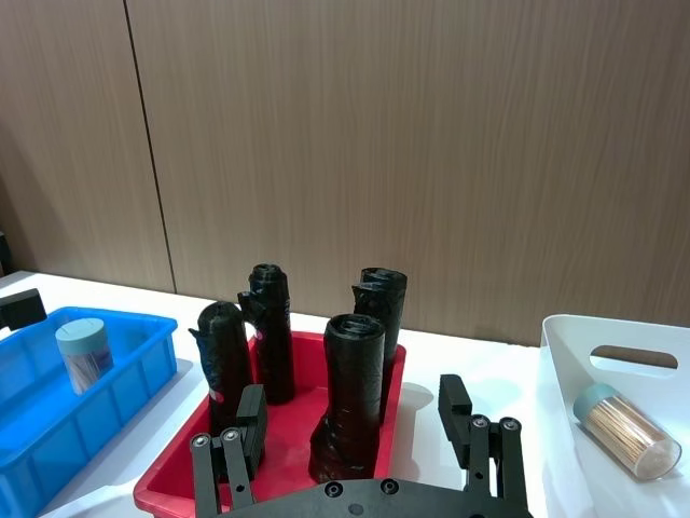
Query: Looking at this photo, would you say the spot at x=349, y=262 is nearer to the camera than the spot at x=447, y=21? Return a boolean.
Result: false
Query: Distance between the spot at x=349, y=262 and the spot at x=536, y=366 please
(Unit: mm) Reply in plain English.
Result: About 289 millimetres, straight-line.
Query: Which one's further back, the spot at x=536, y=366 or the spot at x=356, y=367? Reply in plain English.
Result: The spot at x=536, y=366 is further.
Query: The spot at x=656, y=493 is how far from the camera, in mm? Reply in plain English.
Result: It's roughly 375 millimetres from the lens.
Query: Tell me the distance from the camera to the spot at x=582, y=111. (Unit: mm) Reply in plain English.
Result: The camera is 472 millimetres from the spot at x=582, y=111.
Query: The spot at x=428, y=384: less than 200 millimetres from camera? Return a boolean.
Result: false
